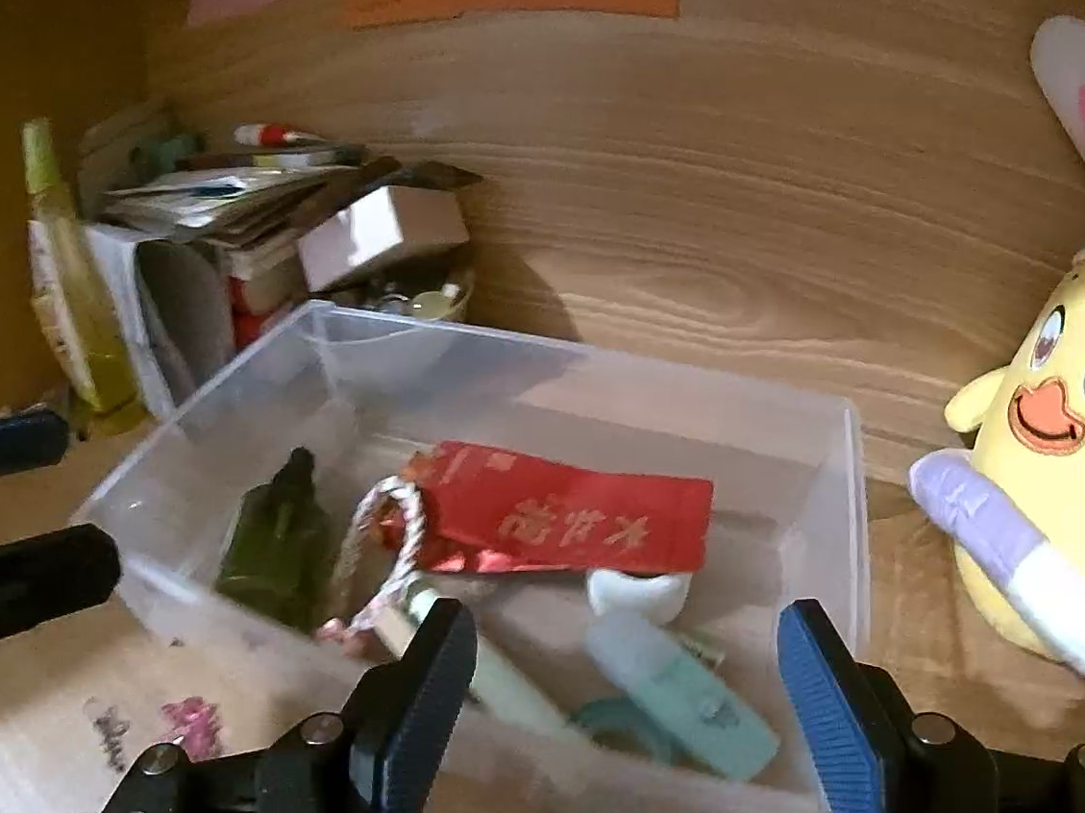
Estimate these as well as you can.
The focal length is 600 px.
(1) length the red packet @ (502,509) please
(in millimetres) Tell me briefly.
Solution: Around 111 mm, longest side.
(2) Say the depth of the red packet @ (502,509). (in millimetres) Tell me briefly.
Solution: I'd estimate 227 mm.
